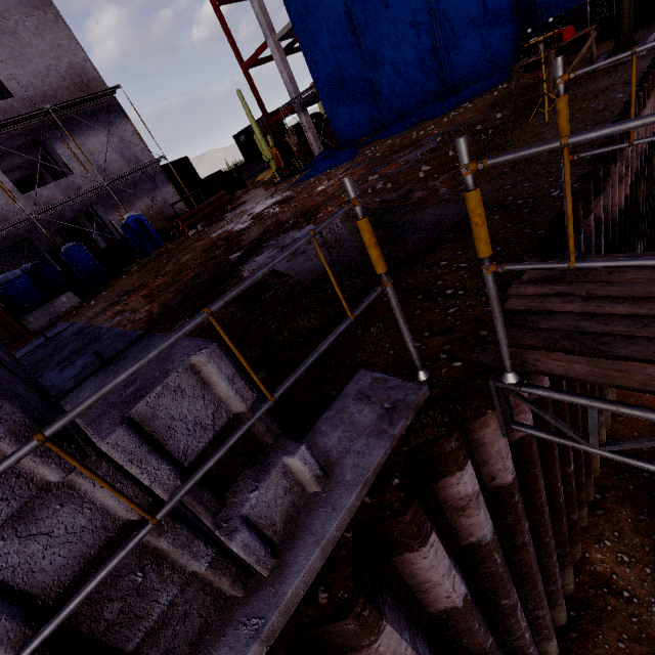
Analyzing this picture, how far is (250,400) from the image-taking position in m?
1.63

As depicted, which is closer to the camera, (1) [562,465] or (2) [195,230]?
(1) [562,465]

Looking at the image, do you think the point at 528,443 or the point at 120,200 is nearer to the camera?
the point at 528,443

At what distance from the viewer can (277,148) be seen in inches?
871

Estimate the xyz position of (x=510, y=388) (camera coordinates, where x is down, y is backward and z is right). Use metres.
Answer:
(0.38, -2.02, 1.13)

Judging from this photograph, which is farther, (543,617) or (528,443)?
(543,617)

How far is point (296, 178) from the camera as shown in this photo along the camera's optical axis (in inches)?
751

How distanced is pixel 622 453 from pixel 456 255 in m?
2.35

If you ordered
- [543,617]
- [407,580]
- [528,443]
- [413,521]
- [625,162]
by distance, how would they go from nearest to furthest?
[413,521] < [407,580] < [528,443] < [543,617] < [625,162]

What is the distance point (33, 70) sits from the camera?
17.5m

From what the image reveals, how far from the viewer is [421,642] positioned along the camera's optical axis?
6.68 ft

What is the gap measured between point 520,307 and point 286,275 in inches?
157

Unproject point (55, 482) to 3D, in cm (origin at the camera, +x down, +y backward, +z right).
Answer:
(56, -118, -98)

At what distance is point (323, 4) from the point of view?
17.2 m

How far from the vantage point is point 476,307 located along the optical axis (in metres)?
2.78

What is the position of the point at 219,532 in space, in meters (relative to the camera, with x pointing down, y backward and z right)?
(0.99, -1.59, -0.52)

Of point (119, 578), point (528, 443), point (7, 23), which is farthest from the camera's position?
point (7, 23)

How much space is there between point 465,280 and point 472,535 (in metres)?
2.14

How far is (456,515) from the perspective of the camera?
7.54 feet

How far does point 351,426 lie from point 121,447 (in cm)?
138

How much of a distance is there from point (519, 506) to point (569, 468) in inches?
83.2

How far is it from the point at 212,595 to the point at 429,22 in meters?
20.9

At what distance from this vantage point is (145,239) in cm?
1997
